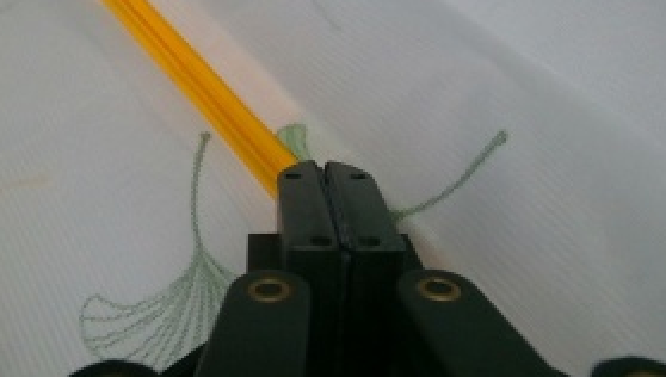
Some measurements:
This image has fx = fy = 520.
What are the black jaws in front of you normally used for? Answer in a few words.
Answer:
Gripping and holding objects
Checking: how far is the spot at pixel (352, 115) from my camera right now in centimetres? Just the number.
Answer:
14.2
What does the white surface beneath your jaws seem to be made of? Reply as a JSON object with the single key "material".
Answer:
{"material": "fabric"}
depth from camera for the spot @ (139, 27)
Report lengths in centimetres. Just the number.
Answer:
15.5
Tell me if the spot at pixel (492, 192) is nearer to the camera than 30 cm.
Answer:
Yes.
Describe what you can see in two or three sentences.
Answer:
My black gripper jaws are close together over a white cloth decorated with green, fan-shaped leaf stitching. A long yellow-orange strip or stick runs from the upper left down to the tips of the jaws.
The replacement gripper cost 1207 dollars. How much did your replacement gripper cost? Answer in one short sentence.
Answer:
The replacement gripper cost 1207 dollars.
